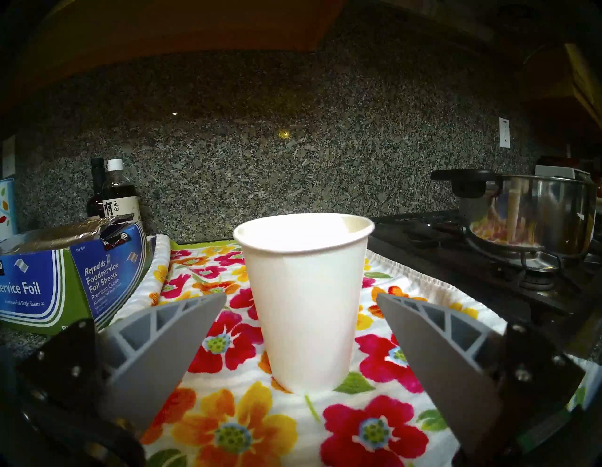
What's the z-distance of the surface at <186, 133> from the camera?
~19.5in
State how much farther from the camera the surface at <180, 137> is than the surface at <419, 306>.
~16.1in
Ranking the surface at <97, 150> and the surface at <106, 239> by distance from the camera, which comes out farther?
the surface at <97, 150>
